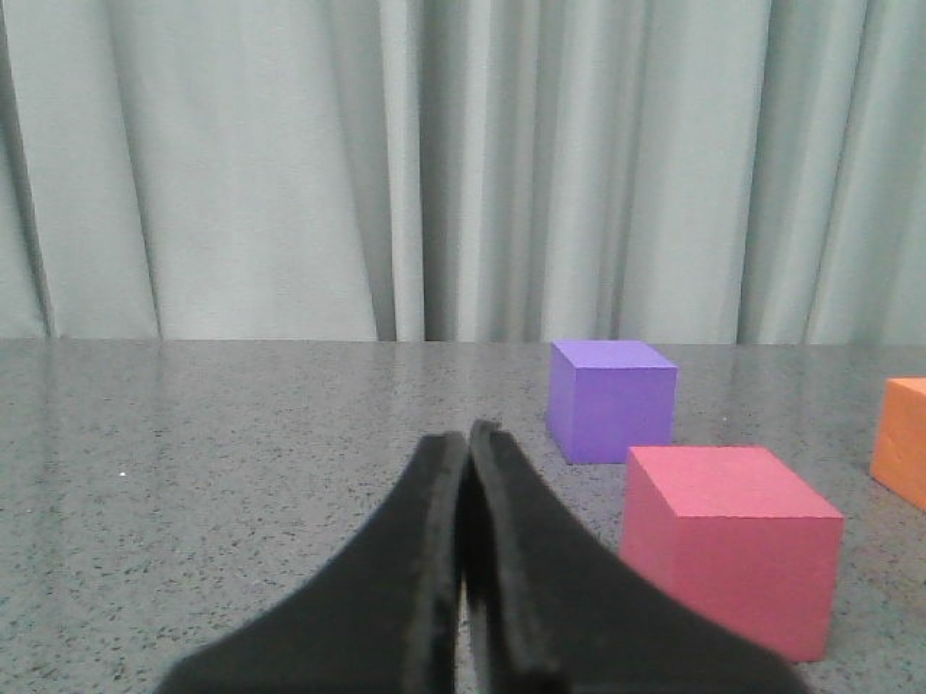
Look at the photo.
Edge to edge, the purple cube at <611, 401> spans 8.0cm.
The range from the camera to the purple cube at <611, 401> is 41.1cm.
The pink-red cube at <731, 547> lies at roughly 24.7cm from the camera.
